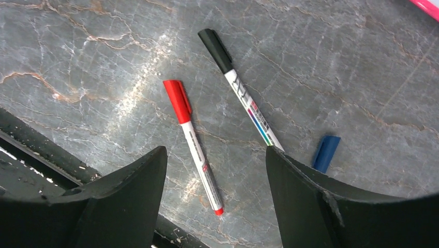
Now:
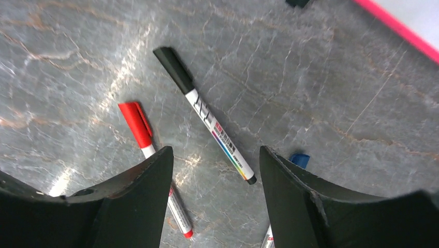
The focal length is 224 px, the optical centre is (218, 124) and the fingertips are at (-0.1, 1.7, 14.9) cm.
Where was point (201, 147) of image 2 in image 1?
[236, 126]
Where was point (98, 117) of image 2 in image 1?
[142, 94]
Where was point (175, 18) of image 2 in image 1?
[219, 5]
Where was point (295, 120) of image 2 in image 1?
[326, 103]
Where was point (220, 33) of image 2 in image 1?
[258, 19]
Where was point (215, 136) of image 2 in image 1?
[251, 114]
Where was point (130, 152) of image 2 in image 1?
[169, 129]
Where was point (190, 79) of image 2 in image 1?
[229, 60]
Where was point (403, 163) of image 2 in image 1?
[435, 149]
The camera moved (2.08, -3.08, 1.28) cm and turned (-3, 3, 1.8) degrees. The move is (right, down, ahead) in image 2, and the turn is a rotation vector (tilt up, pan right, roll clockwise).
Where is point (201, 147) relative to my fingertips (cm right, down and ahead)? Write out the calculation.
In image 1: (236, 126)
Lens distortion: small
Without the rotation = (236, 126) rotated by (3, -3, -1.8) degrees = (224, 114)
Shift in y = 114 − 147 = -33 px
Pixels from centre = 114 − 124 = -10 px
Depth = (focal length × move down − pixels from centre × move ahead) ÷ shift = (224 × (-3.08) − (-10) × 1.28) ÷ (-33) = (-689.92 − (-12.8)) ÷ (-33) = -677.12 ÷ (-33) = 20.5 cm
Right of the camera = (x − centre x) × depth ÷ focal length = (201 − 218) × 20.5 ÷ 224 = -1.6 cm
Down from the camera = (y − centre y) × depth ÷ focal length = (147 − 124) × 20.5 ÷ 224 = 2.1 cm
From the fingertips = (right, down, depth) − fingertips = (-1.6, 2.1, 20.5) − (-0.1, 1.7, 14.9) = (-1.5, 0.4, 5.6) cm
Would the fingertips close on that exact spot? no
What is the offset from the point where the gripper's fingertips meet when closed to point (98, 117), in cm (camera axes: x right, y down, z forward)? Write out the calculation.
In image 1: (142, 94)
Lens distortion: small
Without the rotation = (142, 94) rotated by (3, -3, -1.8) degrees = (127, 84)
Shift in y = 84 − 117 = -33 px
Pixels from centre = 84 − 124 = -40 px
Depth = (focal length × move down − pixels from centre × move ahead) ÷ shift = (224 × (-3.08) − (-40) × 1.28) ÷ (-33) = (-689.92 − (-51.2)) ÷ (-33) = -638.72 ÷ (-33) = 19.4 cm
Right of the camera = (x − centre x) × depth ÷ focal length = (98 − 218) × 19.4 ÷ 224 = -10.4 cm
Down from the camera = (y − centre y) × depth ÷ focal length = (117 − 124) × 19.4 ÷ 224 = -0.6 cm
From the fingertips = (right, down, depth) − fingertips = (-10.4, -0.6, 19.4) − (-0.1, 1.7, 14.9) = (-10.3, -2.3, 4.5) cm
Would the fingertips close on that exact spot? no
